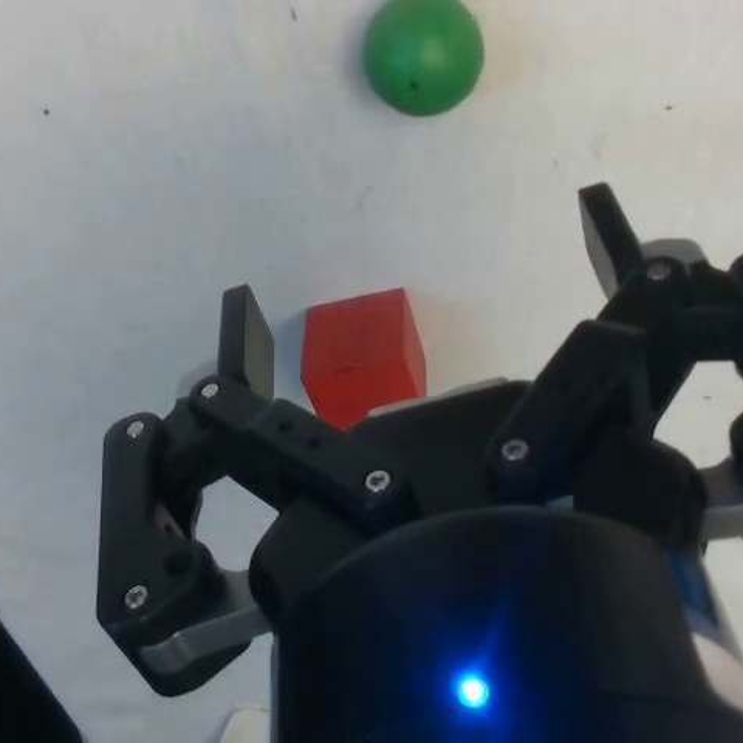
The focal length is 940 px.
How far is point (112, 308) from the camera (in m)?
0.47
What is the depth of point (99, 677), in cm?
70.8
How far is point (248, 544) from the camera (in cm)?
58.7
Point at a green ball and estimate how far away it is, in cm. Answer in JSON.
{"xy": [421, 54], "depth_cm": 32.8}
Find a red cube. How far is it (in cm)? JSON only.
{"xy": [362, 356], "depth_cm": 41.7}
